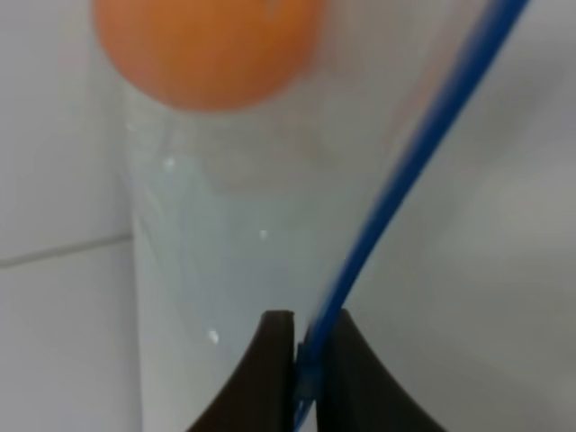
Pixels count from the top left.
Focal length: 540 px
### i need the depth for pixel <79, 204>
Around 35.4 cm

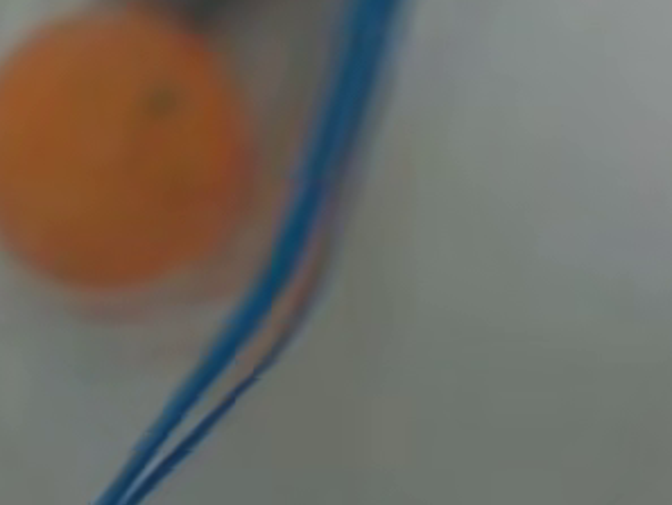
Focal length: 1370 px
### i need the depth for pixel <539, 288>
Around 35.4 cm

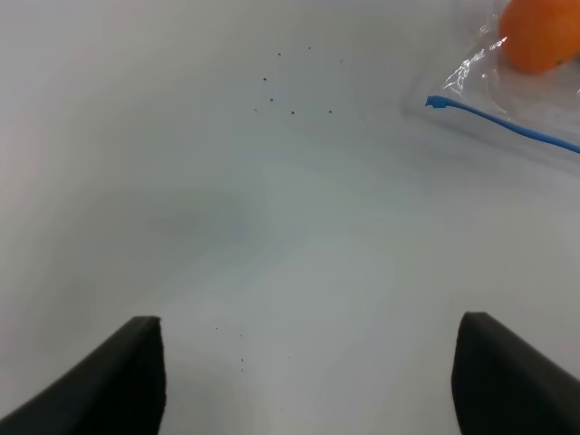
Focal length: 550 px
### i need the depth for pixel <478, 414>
Around 11.1 cm

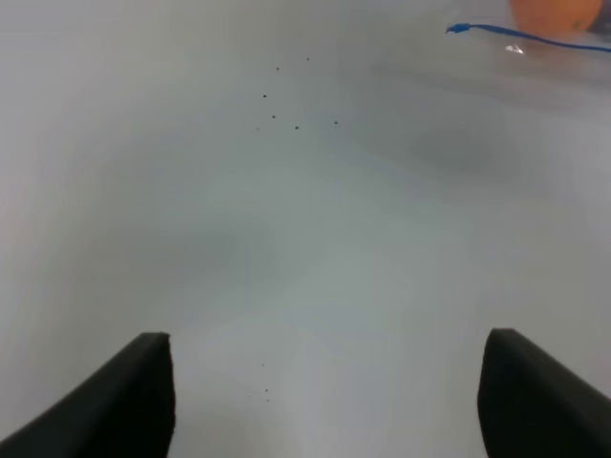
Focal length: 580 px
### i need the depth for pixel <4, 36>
Around 56.2 cm

